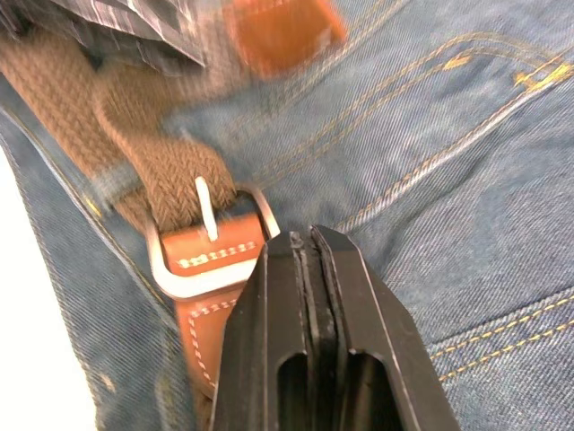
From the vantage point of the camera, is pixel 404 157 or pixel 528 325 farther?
pixel 404 157

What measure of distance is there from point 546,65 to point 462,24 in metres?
0.039

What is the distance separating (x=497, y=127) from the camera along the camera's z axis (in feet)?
0.435

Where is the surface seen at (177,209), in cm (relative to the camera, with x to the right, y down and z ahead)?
(-3.4, -0.1, 10.9)

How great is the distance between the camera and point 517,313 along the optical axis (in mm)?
110

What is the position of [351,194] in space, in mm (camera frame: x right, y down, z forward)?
(24, -7, 133)

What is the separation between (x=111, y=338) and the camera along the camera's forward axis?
0.419ft

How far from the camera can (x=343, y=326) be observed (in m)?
0.060

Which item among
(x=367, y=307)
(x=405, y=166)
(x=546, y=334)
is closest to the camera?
(x=367, y=307)

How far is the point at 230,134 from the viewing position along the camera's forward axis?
0.153 m

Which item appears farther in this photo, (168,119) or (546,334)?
(168,119)

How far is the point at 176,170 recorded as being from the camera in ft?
0.357

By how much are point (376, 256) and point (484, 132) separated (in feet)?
0.210

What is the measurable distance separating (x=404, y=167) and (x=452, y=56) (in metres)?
0.058

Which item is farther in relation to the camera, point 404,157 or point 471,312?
point 404,157

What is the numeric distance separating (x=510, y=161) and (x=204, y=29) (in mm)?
120

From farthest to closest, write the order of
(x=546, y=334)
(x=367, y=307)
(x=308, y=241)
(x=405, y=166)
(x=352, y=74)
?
(x=352, y=74) > (x=405, y=166) > (x=546, y=334) > (x=308, y=241) > (x=367, y=307)

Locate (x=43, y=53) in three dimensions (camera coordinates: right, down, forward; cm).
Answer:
(-8.6, -5.7, 12.4)

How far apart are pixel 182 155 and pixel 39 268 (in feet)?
0.294

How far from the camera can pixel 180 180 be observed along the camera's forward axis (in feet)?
0.351

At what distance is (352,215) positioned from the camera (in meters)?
0.129

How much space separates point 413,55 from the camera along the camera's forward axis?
0.504 ft

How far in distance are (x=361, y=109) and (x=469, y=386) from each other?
107 millimetres
